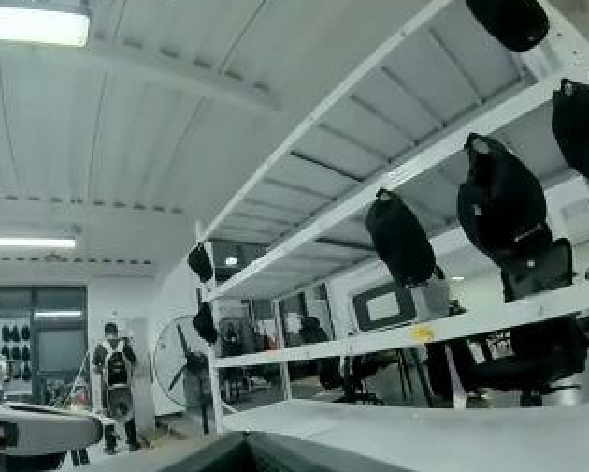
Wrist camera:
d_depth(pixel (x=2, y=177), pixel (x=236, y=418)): 0.48 meters
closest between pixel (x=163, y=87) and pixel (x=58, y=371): pixel (x=163, y=87)
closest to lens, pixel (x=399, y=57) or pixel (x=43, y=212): pixel (x=399, y=57)
